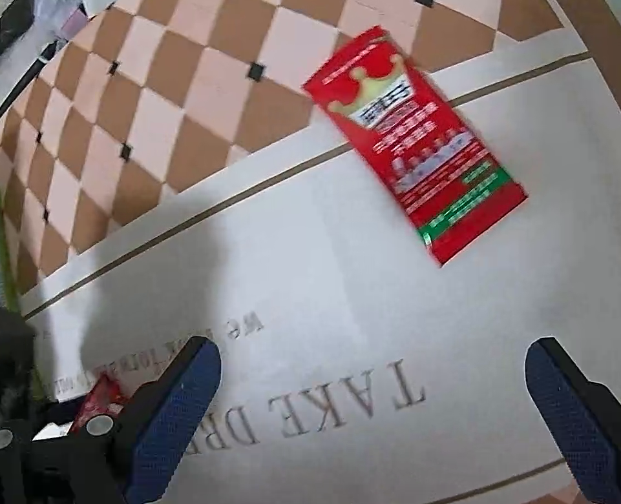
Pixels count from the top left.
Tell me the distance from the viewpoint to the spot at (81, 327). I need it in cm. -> 29.1 centimeters
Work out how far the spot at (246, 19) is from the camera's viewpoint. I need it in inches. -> 9.5 inches
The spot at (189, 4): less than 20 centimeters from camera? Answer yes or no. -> no
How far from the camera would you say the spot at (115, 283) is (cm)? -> 27.6 centimeters
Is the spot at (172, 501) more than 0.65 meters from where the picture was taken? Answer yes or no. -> no
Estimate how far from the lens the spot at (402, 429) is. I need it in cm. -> 21.1 centimeters
